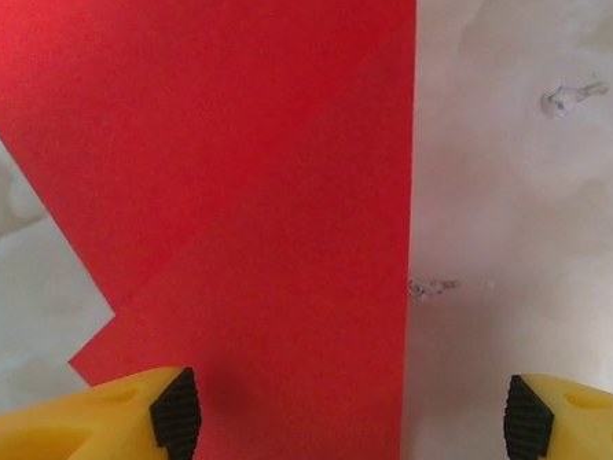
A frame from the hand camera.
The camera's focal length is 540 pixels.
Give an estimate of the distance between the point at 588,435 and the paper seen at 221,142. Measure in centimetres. 10 centimetres
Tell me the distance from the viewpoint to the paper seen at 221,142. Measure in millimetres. 138 millimetres
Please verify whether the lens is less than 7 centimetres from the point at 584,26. no
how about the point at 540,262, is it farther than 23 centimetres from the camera no
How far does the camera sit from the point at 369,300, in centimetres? 13 centimetres
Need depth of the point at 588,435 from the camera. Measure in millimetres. 67 millimetres
